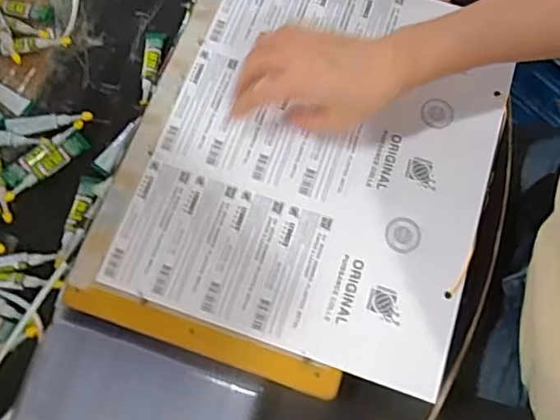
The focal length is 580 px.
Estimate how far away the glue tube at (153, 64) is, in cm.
54.9
